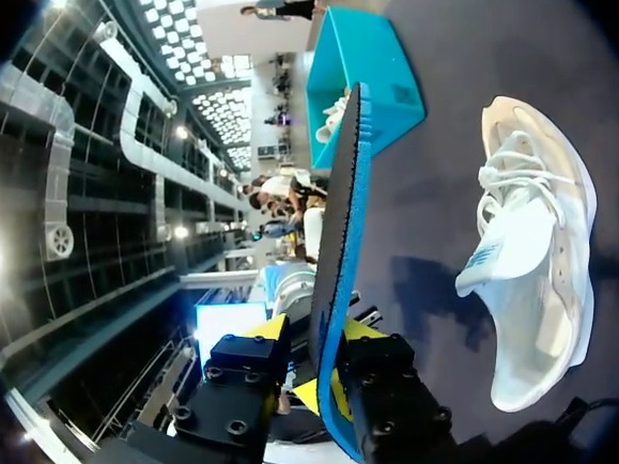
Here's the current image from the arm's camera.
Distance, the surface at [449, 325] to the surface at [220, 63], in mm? 7721mm
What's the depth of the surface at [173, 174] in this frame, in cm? 605.3cm
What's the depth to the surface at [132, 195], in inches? 178.7in
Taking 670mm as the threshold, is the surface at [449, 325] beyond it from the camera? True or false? False
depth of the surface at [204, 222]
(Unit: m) 7.521m
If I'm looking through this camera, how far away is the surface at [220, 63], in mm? 5061mm
